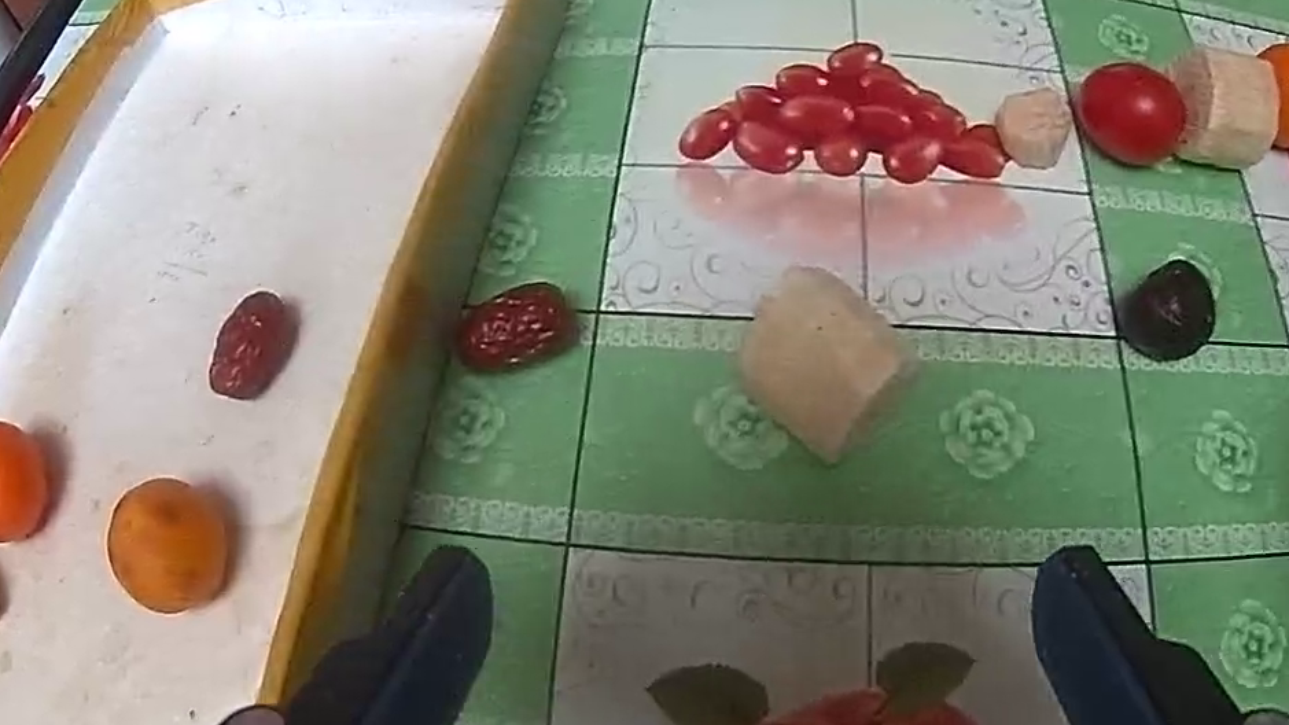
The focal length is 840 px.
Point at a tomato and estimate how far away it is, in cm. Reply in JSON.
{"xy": [1133, 114], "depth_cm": 21.6}
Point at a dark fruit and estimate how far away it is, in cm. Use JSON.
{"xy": [1171, 309], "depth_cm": 19.2}
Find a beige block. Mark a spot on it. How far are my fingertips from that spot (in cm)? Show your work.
Where the fingertips would meet: at (757, 549), depth ≈ 13.1 cm
Beige block: at (821, 364), depth ≈ 17.4 cm
Forward = object depth - fingertip depth = 17.4 - 13.1 = 4.3 cm
Right of the fingertips ≈ 1.3 cm
Down from the fingertips ≈ -2.8 cm
Distance = √(forward² + right² + down²) = √(4.3² + 1.3² + (-2.8)²) = 5.3 cm
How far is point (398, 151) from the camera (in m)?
0.234
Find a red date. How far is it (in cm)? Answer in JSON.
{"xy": [254, 343], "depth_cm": 18.9}
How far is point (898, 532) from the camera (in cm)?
18.4
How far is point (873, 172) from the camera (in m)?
0.231
